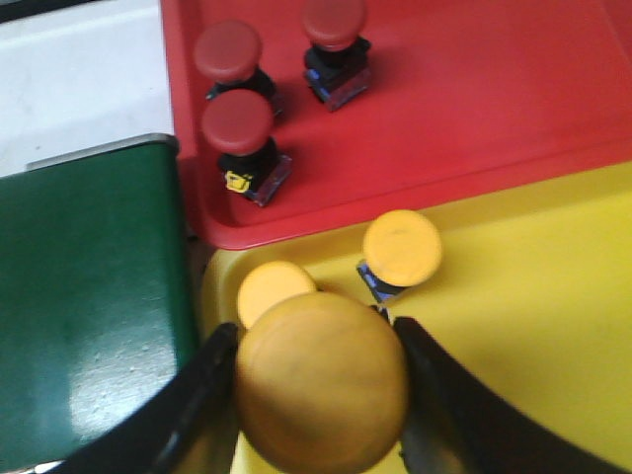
Input: If the gripper is at the image centre, which way, right or left, must it move in the image to get away from the red tray at (495, 94)?
Output: Left
Input: If one sentence says the yellow tray at (527, 300) is not left of centre and another says the yellow tray at (527, 300) is not right of centre, which sentence is wrong, the first or the second?
Output: The second
